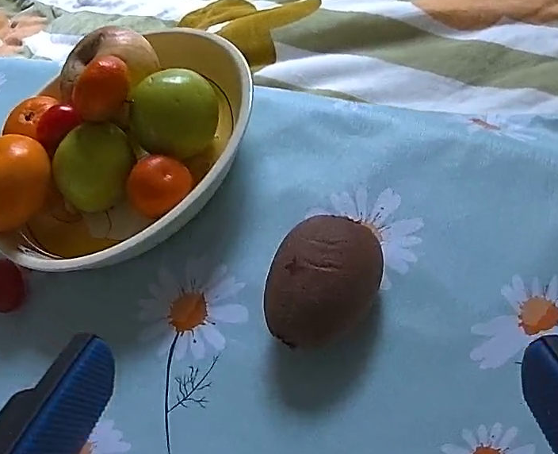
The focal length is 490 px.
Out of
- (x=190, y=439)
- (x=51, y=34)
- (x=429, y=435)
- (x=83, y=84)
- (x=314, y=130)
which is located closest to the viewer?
(x=429, y=435)

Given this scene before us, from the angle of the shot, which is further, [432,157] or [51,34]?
[51,34]

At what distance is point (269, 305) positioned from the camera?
213mm

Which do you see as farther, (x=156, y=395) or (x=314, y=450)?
(x=156, y=395)

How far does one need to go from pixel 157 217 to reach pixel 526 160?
21.0 cm

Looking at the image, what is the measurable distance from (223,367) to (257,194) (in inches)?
3.97

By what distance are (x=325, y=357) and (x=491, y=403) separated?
0.079 metres

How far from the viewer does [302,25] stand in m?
0.613

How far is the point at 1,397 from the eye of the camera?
0.809 ft

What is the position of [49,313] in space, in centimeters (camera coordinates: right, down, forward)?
(-14.0, 5.4, 27.1)

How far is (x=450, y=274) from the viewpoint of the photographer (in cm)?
22.7

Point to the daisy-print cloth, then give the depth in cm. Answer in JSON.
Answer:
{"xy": [472, 217], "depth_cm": 24.0}

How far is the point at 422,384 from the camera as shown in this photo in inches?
7.99

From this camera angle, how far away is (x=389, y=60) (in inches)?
22.61

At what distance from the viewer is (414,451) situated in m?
0.188

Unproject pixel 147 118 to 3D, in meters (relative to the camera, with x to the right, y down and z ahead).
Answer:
(-0.075, -0.060, 0.265)

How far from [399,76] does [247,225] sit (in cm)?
37.8

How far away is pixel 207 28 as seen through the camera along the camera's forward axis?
2.270 feet
